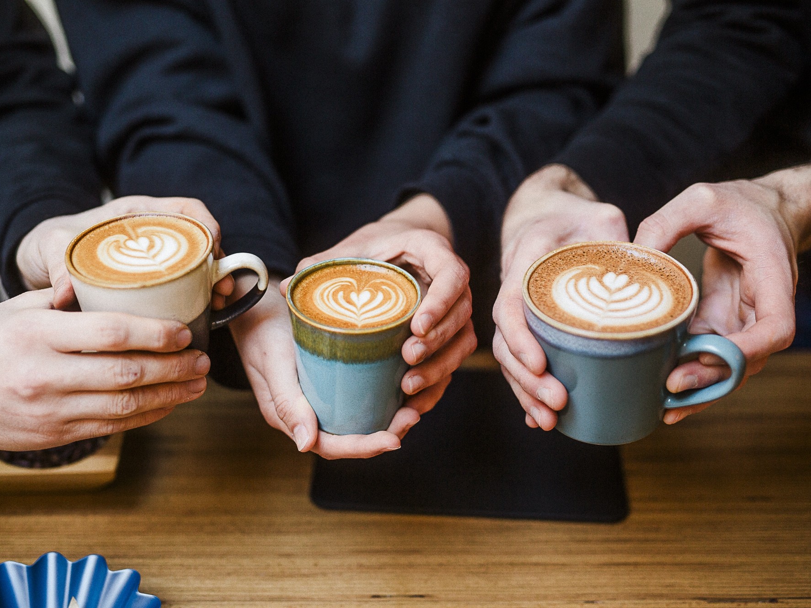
The white ceramic mug at 174,289 lies at roughly 47.1 centimeters from the camera.
From the camera's viewpoint, the farther of the espresso drink at 610,288 and the spot at 191,72 is the spot at 191,72.
As the crow flies, the spot at 191,72 to the grey blue mug at 625,369 is 49.3 centimeters.
Comparing the grey blue mug at 625,369 with the black fabric mat at 480,465, the nearer to the camera is the grey blue mug.
From the lens, the spot at 22,149 is about 72.4 centimeters away.
